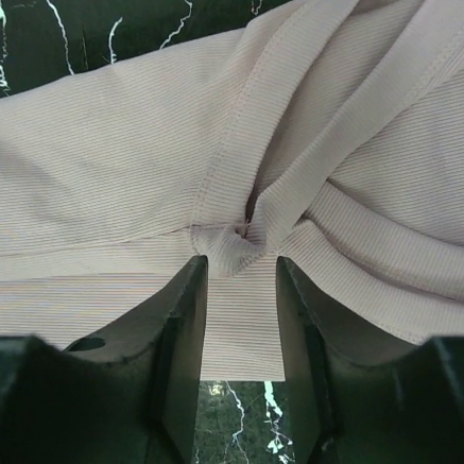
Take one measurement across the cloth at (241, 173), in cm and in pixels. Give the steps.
True span ≈ 16.3 cm
Edges: (241, 30), (241, 379)
Span in pixels = 379 - 30 = 349 px
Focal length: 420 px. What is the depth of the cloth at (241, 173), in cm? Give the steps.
Depth = focal length × true span / span in pixels = 420 × 16.3 / 349 = 19.6 cm
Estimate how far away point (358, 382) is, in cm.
4.7
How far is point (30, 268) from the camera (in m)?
0.218
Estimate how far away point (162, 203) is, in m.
0.194
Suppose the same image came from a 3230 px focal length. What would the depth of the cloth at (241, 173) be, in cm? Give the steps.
Depth = focal length × true span / span in pixels = 3230 × 16.3 / 349 = 150.9 cm
